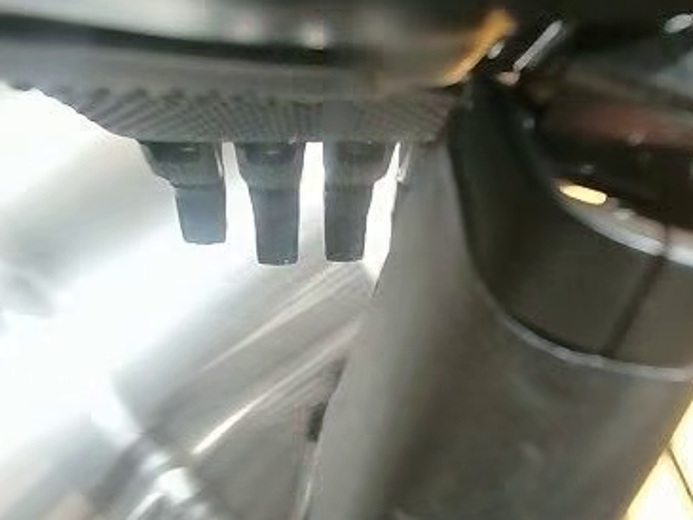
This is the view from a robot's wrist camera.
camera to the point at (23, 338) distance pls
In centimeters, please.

36.2 centimeters

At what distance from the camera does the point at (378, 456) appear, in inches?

2.3 inches

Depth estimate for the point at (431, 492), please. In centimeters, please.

5.6 centimeters

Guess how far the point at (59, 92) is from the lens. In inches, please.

2.7 inches

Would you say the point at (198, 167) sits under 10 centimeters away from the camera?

no

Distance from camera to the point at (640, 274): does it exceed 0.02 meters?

yes

